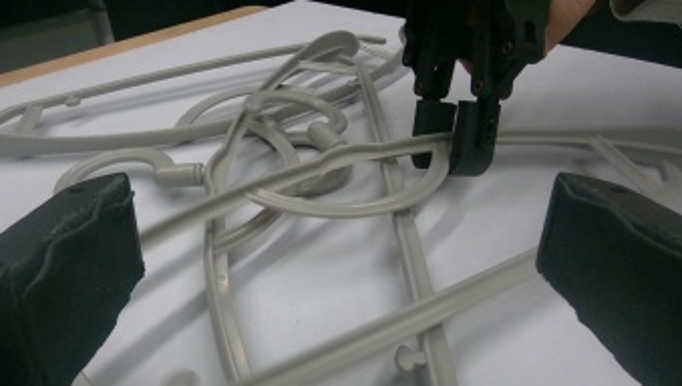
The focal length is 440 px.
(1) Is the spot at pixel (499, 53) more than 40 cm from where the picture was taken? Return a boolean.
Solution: false
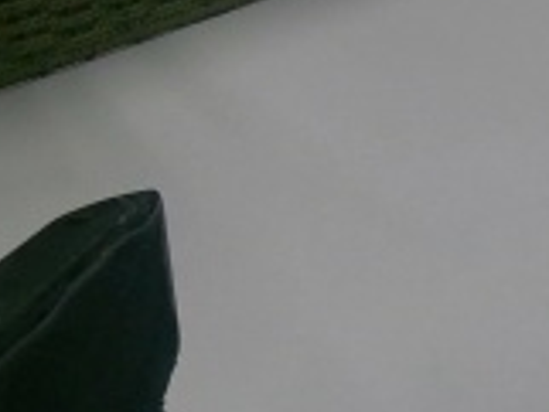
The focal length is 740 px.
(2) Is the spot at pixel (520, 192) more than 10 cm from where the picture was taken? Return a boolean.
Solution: true
